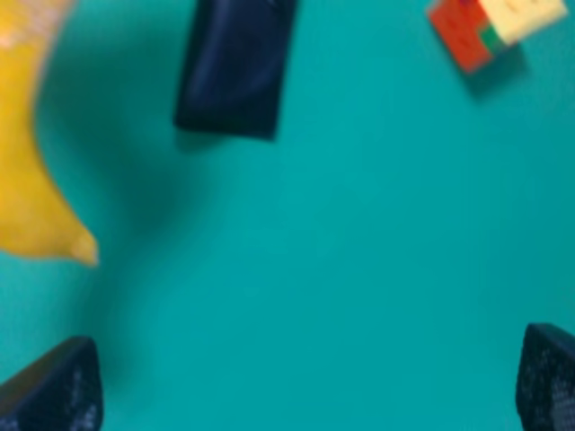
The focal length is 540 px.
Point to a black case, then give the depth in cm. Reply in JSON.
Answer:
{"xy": [235, 67], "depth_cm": 33.7}

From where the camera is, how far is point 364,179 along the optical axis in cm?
39.0

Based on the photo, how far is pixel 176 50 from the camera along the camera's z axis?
0.367m

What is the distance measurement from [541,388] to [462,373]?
0.304 metres

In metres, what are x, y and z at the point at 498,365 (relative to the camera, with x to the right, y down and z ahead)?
(0.156, 0.107, 0.400)

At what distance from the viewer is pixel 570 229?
425 mm

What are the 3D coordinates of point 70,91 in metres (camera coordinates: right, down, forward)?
(-0.137, -0.082, 0.349)

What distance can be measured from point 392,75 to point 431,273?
0.487ft

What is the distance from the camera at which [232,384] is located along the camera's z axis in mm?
355

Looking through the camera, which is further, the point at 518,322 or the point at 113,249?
the point at 518,322

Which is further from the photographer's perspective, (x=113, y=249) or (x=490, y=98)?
(x=490, y=98)

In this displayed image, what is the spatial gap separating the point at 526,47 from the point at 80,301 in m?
0.381

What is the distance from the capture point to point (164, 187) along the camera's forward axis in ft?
1.171

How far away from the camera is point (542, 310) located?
413 mm

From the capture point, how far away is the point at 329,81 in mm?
390

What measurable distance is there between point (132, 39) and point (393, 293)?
24.9 centimetres

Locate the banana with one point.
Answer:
(27, 180)

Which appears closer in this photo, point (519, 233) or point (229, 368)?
point (229, 368)

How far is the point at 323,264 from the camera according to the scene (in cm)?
37.7
